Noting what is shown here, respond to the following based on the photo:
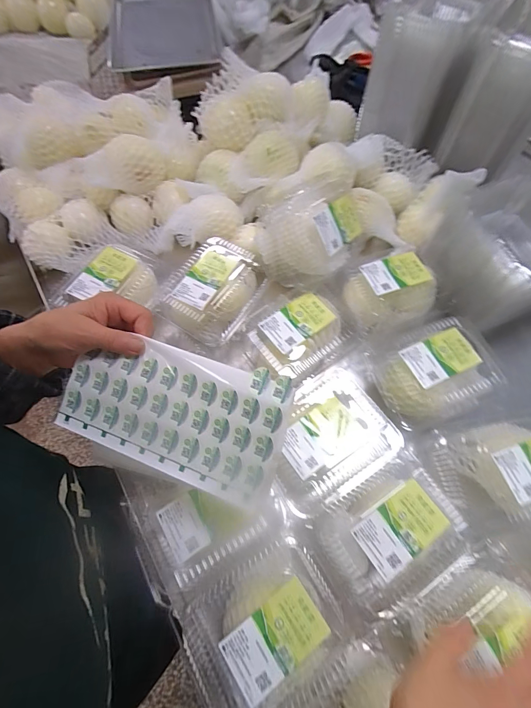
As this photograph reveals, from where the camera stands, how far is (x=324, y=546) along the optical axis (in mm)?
383

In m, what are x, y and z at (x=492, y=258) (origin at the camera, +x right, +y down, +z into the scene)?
(0.314, -0.132, 0.456)

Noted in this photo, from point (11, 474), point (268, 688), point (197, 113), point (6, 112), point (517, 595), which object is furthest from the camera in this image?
point (6, 112)

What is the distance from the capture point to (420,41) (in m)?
0.517

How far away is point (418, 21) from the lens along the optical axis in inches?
19.62

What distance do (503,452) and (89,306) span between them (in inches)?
19.56

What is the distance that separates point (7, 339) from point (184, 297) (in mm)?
235

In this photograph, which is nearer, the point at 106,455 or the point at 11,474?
the point at 11,474

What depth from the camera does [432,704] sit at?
0.234 metres

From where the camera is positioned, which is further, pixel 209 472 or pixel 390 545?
pixel 390 545

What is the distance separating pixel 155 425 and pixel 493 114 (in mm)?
711

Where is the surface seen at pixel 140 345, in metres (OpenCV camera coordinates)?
(-0.117, -0.008, 0.309)

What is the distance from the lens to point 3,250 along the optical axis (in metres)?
0.858

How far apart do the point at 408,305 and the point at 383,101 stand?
1.329ft

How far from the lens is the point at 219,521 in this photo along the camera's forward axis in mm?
378

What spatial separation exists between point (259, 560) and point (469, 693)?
0.218 meters

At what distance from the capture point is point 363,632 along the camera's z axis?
36.7 cm

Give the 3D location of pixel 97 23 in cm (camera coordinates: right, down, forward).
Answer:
(-46.6, -91.4, 91.4)

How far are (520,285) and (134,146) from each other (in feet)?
2.154

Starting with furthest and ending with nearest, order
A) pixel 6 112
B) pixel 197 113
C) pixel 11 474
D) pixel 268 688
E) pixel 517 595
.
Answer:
pixel 6 112
pixel 197 113
pixel 517 595
pixel 268 688
pixel 11 474

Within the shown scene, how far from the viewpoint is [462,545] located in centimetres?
39.5

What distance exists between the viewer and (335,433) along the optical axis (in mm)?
418
